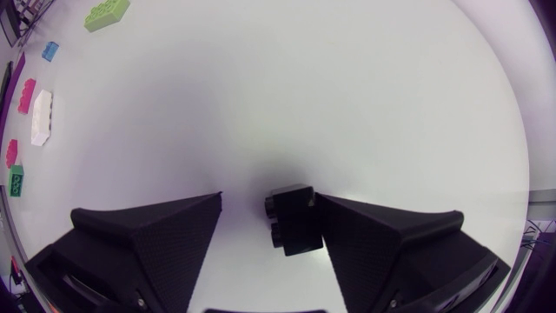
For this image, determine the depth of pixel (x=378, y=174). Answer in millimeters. 120mm
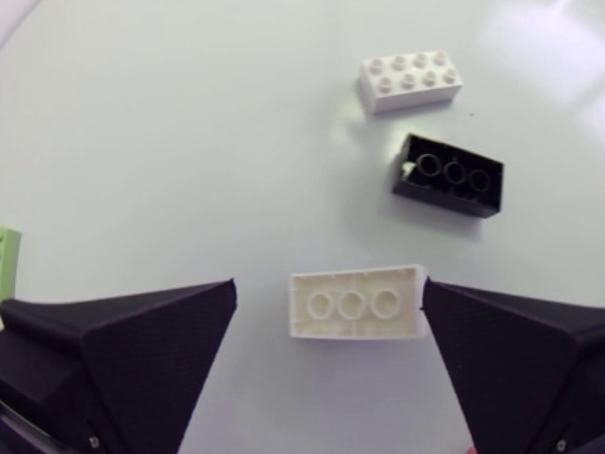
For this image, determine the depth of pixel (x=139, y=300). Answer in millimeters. 71mm
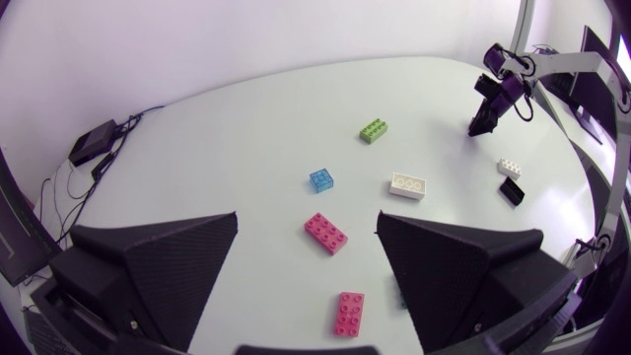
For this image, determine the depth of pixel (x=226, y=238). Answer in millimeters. 93mm
